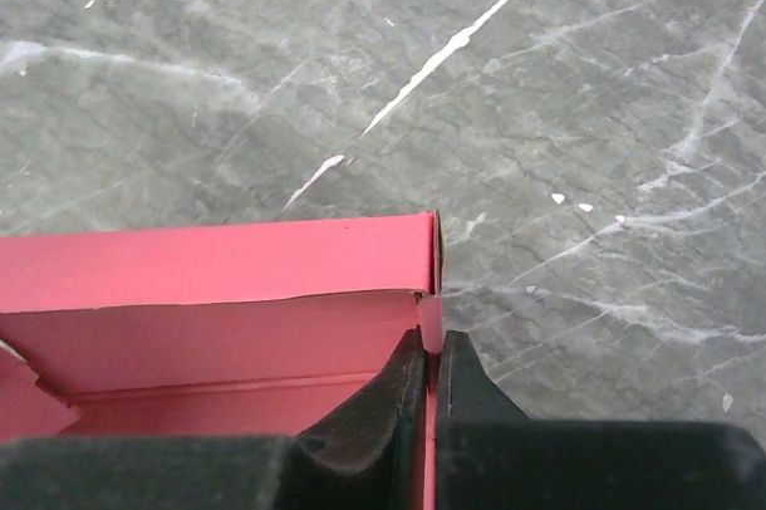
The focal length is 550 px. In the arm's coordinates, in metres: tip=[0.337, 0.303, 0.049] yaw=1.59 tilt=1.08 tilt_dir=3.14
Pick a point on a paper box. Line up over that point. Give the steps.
Paper box: at (195, 330)
Where the gripper would land: (441, 353)
Gap right in the image ≈ -0.069 m
Gap up in the image ≈ 0.004 m
Image right, in the arm's axes = (cos(yaw), sin(yaw)) = (cos(1.59), sin(1.59)) = (-0.019, 1.000)
Image up, in the arm's axes = (-sin(yaw), cos(yaw)) = (-1.000, -0.019)
Move = gap right × image right + gap up × image up = -0.069 × (-0.019, 1.000) + 0.004 × (-1.000, -0.019) = (-0.003, -0.069) m
Target = tip + move = (0.337, 0.303) + (-0.003, -0.069) = (0.334, 0.234) m
Length of the move = √((-0.003)² + (-0.069)²) = 0.069 m
Lined up already (within 0.02 m)? 0.069 ≥ 0.02, so no
